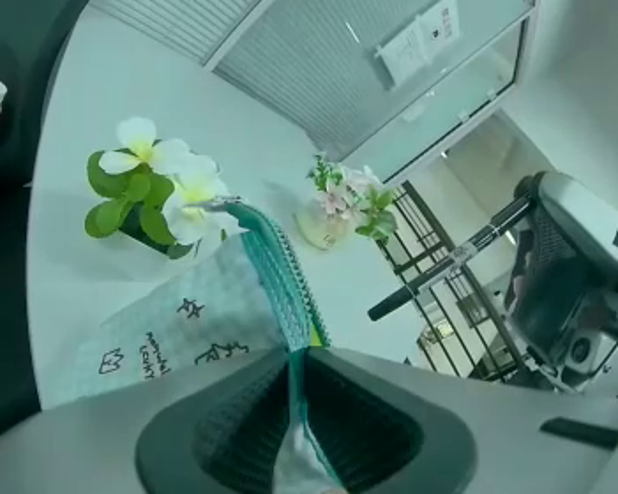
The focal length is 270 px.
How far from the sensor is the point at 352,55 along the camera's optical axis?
0.955 meters

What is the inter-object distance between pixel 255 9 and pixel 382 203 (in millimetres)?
697

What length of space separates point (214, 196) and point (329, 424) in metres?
0.166

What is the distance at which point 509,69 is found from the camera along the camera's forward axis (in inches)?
65.70

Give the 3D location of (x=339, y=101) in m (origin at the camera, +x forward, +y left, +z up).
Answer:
(1.178, -0.157, 0.702)

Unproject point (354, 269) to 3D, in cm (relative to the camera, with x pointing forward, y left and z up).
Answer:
(70.5, -11.9, -5.9)

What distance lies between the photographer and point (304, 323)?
10.7cm

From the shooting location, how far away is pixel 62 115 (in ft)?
0.782

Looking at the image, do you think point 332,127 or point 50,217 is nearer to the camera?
point 50,217

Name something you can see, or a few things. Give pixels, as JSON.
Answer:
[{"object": "pencil pouch", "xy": [182, 313]}]

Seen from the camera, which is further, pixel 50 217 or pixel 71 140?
pixel 71 140

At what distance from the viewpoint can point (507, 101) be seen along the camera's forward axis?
6.508 ft

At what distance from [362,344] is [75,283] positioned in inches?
18.84

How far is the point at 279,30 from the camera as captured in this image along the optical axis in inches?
28.57

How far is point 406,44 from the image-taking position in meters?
0.994

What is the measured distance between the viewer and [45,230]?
7.09 inches

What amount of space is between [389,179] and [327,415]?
99.99 inches

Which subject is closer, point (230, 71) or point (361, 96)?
point (230, 71)
